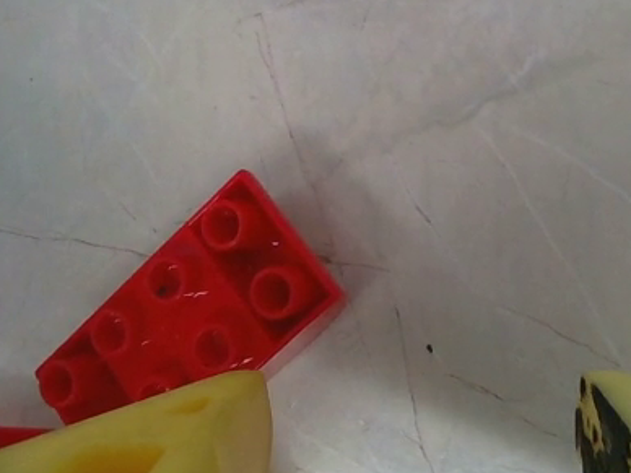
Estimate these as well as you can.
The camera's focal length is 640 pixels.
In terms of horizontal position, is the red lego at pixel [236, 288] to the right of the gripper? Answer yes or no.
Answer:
No.
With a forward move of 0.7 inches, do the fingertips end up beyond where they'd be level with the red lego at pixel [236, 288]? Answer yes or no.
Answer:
No.
